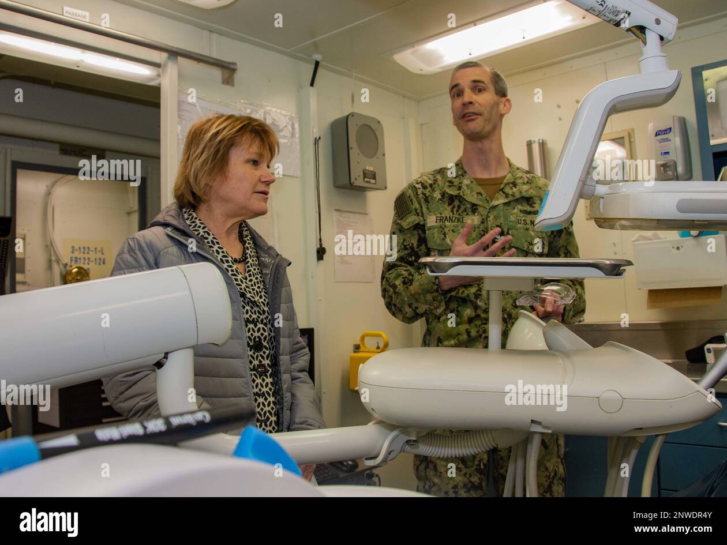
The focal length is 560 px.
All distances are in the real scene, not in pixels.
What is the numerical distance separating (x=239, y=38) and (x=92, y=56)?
2.49ft

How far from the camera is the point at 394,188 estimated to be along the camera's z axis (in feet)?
11.9

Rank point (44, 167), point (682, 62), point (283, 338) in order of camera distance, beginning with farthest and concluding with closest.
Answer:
point (44, 167) → point (682, 62) → point (283, 338)

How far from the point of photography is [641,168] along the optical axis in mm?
2949

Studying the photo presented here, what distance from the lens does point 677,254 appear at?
8.20 ft

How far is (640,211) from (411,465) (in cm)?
282

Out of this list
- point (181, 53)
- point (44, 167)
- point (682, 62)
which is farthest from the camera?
point (44, 167)

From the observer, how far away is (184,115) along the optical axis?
2518mm

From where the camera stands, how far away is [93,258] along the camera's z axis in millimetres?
4043

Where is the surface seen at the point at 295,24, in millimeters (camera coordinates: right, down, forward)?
(-326, -1192, 2695)

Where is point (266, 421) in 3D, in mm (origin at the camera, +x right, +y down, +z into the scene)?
(-230, 353, 1325)

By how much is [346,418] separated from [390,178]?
1.52 metres

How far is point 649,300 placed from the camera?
270 cm

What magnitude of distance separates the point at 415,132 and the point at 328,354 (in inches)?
65.8

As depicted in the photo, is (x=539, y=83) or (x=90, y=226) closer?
(x=539, y=83)

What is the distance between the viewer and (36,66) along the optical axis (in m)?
3.26

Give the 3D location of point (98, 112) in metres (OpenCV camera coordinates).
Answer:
(-1.83, -1.10, 3.88)

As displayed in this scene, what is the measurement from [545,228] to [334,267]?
2489 mm

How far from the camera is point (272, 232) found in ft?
9.50

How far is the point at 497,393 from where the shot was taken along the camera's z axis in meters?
0.69

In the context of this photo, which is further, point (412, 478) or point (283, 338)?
point (412, 478)

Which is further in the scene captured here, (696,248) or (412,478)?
(412,478)
